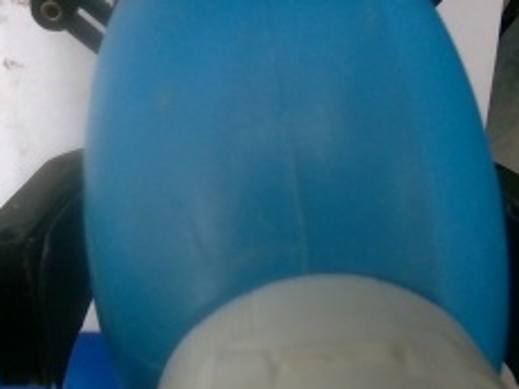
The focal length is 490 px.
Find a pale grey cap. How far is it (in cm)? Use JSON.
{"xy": [329, 365], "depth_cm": 4.9}
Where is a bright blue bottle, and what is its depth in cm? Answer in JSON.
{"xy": [284, 129], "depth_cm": 6.4}
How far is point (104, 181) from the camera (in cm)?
7.0
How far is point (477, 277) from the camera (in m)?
0.066
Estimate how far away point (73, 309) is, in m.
0.084
